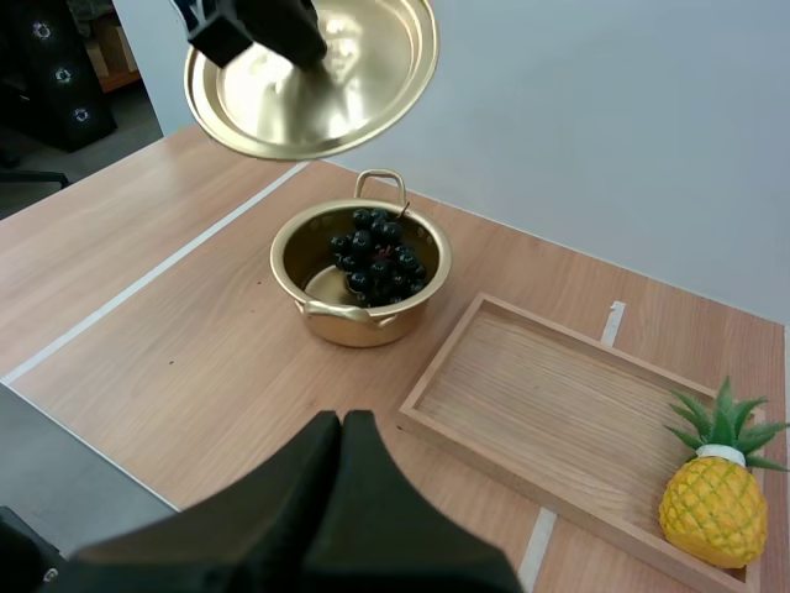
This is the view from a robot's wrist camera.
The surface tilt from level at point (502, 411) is 1 degree.
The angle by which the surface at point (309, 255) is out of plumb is 12 degrees.
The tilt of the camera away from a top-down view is 44 degrees.
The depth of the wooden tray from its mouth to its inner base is 16 millimetres.
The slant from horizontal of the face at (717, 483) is 24 degrees.
